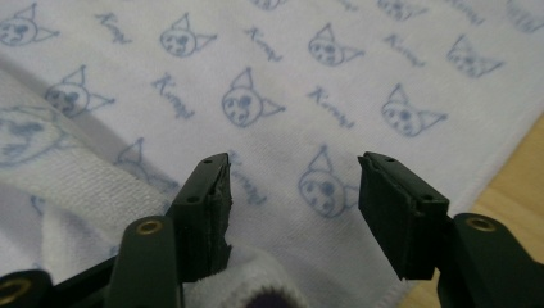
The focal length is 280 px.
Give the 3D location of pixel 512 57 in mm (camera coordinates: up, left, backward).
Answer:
(59, -148, -170)

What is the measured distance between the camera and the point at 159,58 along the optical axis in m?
0.16

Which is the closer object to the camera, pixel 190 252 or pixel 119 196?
pixel 190 252

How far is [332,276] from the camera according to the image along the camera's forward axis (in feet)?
0.36

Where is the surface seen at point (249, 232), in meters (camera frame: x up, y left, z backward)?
(-0.033, 0.009, -0.117)

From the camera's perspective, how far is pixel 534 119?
15.8cm

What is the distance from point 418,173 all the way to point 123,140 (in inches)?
5.67

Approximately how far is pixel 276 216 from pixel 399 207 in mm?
57

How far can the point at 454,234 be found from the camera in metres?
0.06

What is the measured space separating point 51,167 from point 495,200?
197 mm

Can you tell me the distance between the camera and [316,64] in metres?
0.16

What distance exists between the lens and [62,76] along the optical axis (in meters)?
0.15

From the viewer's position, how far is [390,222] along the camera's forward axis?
8.0 centimetres

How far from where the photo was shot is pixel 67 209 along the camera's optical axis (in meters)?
0.10

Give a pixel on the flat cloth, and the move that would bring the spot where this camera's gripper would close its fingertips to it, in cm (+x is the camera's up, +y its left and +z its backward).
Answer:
(295, 186), offset (-0.8, -0.2, -1.5)

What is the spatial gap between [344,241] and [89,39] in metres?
0.18

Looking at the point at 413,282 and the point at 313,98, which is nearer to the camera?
the point at 413,282

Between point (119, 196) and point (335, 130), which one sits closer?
point (119, 196)
